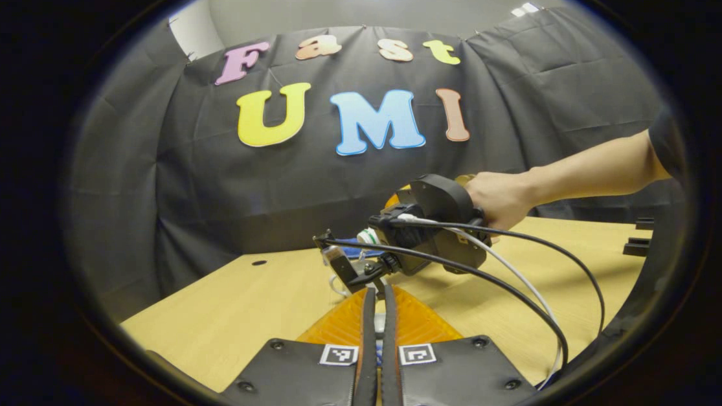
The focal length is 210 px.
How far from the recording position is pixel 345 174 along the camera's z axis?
813 mm

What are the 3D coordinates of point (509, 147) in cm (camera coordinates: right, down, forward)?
(76.9, -32.9, 83.6)

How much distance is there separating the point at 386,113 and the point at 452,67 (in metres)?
0.627

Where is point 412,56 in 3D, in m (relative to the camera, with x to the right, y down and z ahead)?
(0.266, -0.924, 0.850)

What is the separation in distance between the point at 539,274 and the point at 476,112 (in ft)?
3.265

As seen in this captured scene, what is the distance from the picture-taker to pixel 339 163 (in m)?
0.810

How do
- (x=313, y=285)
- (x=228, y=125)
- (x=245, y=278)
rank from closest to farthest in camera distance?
(x=313, y=285) → (x=245, y=278) → (x=228, y=125)

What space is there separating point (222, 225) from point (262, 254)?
23.9cm

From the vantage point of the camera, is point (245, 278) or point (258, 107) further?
point (258, 107)

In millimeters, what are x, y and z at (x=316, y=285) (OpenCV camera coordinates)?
(-107, 222, 447)

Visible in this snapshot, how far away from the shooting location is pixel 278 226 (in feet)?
2.652

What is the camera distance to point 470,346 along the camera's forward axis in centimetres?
5.3

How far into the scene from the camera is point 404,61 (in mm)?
845

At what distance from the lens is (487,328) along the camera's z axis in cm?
17.5

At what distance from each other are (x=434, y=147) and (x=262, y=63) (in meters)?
1.042

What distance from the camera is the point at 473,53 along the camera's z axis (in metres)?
0.857

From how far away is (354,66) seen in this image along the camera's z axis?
2.687 feet

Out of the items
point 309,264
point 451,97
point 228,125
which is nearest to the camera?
point 309,264

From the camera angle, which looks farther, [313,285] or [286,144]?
[286,144]

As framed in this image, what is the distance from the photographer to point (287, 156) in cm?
78.9

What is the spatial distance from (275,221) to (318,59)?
919 millimetres

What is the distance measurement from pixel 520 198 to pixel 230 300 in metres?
0.588

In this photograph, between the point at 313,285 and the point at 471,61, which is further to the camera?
the point at 471,61
